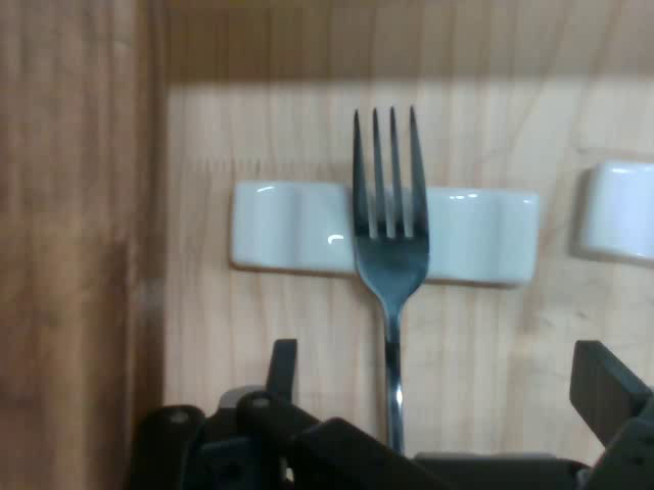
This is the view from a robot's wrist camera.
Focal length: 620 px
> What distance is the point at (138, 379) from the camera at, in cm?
Roughly 14.8 cm.
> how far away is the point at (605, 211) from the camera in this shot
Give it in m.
Roughly 0.216 m.
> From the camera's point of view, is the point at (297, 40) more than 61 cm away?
No.
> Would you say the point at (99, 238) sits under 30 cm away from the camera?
Yes.
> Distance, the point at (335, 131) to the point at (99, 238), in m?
Roughly 0.122 m.
